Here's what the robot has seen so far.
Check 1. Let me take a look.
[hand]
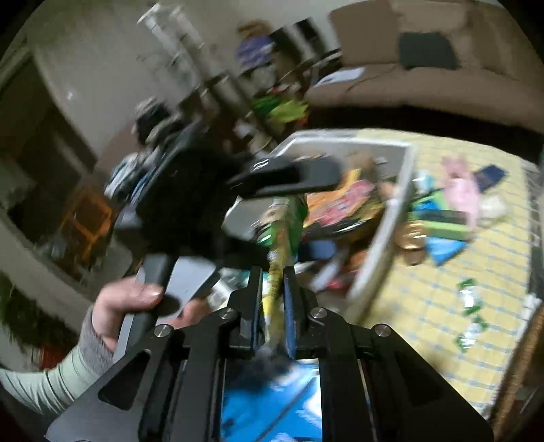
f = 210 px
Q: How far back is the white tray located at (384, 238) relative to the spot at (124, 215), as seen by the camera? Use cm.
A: 11.9
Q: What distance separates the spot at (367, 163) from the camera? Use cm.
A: 36.9
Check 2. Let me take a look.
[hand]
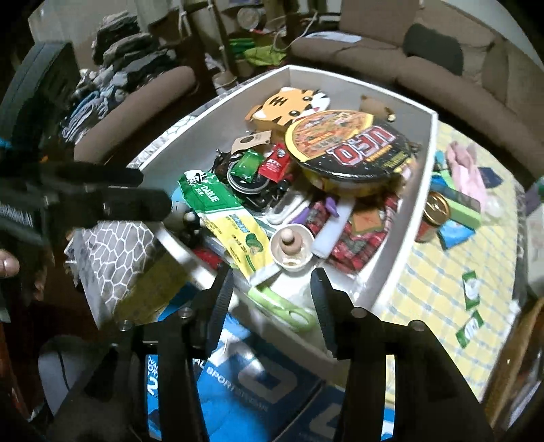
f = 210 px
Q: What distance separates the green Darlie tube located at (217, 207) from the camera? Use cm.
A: 25.0
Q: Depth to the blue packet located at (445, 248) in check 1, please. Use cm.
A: 24.2
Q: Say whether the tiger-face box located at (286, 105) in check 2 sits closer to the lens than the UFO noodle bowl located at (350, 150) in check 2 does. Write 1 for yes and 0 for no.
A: 0
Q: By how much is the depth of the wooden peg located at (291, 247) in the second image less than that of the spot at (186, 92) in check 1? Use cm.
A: 123.1
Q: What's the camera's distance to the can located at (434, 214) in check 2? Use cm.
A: 20.3
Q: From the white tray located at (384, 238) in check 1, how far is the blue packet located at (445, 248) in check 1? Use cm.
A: 13.0
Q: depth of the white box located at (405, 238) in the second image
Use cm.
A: 15.2
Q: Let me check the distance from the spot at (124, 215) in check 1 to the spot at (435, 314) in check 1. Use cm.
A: 38.7
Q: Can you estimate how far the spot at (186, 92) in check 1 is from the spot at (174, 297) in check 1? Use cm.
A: 184.3
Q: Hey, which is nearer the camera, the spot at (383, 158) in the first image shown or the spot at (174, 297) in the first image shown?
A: spot at (174, 297) in the first image shown
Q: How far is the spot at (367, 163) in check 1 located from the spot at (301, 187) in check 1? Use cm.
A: 33.4
